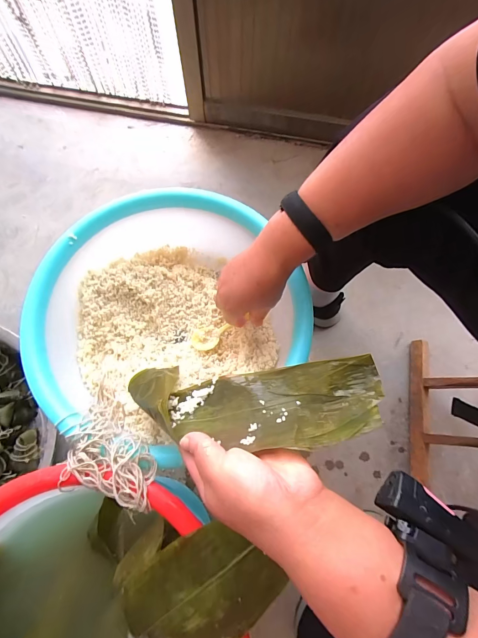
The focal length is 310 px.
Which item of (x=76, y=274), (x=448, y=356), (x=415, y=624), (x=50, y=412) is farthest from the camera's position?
(x=448, y=356)

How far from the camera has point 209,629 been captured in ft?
0.98

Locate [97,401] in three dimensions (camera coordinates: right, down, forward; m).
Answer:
(-0.194, 0.113, 0.432)

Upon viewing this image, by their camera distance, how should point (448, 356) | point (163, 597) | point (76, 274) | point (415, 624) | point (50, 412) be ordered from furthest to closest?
1. point (448, 356)
2. point (76, 274)
3. point (50, 412)
4. point (163, 597)
5. point (415, 624)

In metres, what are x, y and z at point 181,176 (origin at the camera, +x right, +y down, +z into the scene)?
(-0.165, -0.407, 0.905)

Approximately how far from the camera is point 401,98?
270 mm

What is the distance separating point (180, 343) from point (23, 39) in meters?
1.06

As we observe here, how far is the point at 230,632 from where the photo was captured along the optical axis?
11.44 inches

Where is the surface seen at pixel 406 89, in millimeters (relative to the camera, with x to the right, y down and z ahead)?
(143, -196, 270)

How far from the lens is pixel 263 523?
0.20 metres

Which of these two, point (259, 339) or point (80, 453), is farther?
point (259, 339)

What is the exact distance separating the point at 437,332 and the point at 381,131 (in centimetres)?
64.1

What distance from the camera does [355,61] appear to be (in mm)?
838

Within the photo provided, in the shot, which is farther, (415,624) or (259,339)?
(259,339)

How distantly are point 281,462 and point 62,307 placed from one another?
0.62 m

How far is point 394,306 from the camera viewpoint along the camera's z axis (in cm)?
78.0

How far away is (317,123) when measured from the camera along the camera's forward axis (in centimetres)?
84.1

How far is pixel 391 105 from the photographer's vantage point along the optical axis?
0.28 metres

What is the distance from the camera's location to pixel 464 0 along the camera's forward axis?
2.294ft

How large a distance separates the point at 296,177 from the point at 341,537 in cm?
86.0

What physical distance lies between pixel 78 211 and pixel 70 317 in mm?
363

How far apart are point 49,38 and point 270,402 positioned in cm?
116.6

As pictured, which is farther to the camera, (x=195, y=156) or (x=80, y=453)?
(x=195, y=156)
